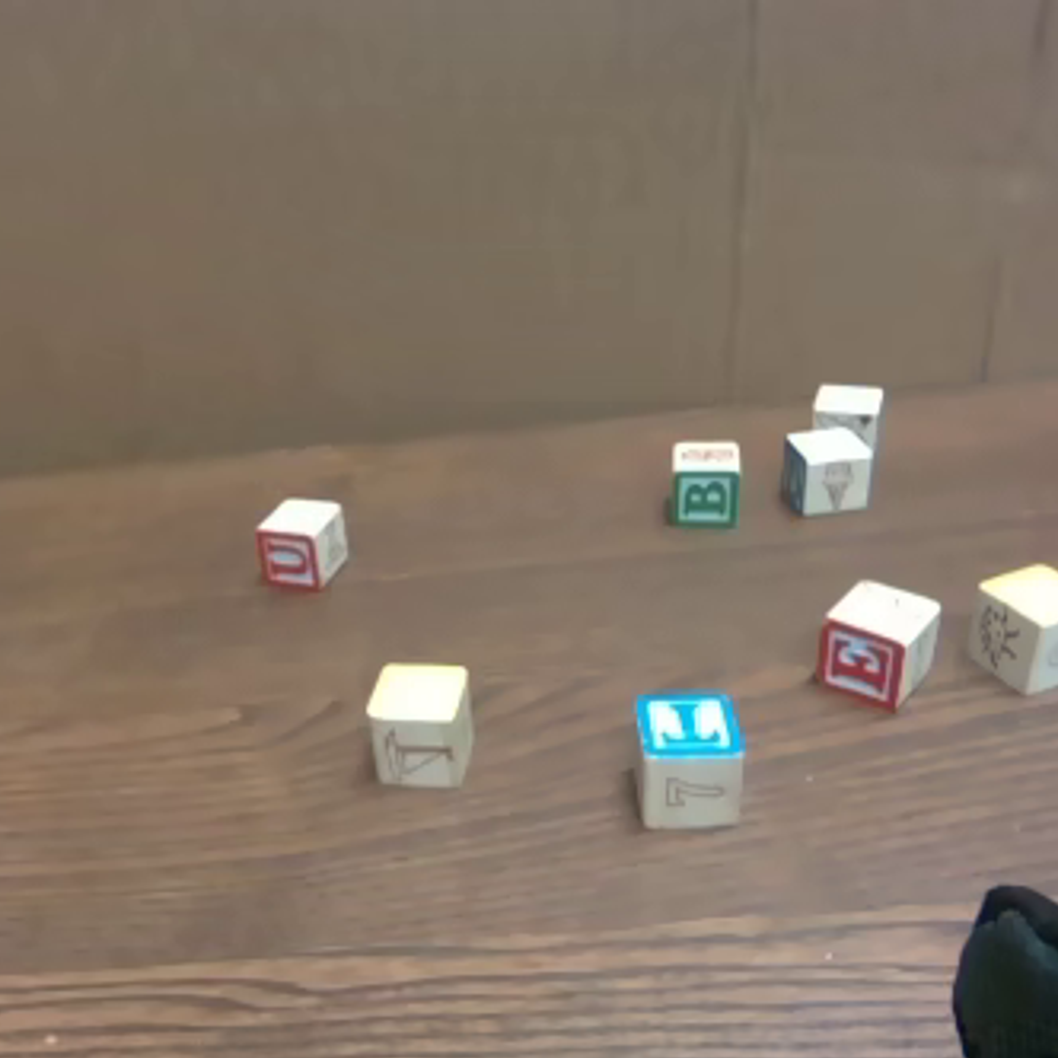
<question>If you faced the camera, which of your ears, left or right, would be nearer to the blue-faced cube near <696, 750>?</question>
<answer>left</answer>
<question>Which direction, left or right as seen by the camera, moves the blue-faced cube near <696, 750> horizontally farther from the whitish pretzel cube near <1040, 616>?</question>
<answer>left</answer>
<question>Coming at the green-faced cube near <709, 460> from the side opposite the red-faced cube near <877, 638>: is that the left or right in the camera image?</question>
<answer>left</answer>
<question>If the whitish pretzel cube near <1040, 616> started tipping sideways toward the red-faced cube near <877, 638>, which side of the whitish pretzel cube near <1040, 616>, right or left as the camera sees it, would need a brace?</question>
<answer>left</answer>
<question>Would the lens need a shorter focus distance for the blue-faced cube near <696, 750> than for the green-faced cube near <709, 460>?</question>
<answer>yes</answer>
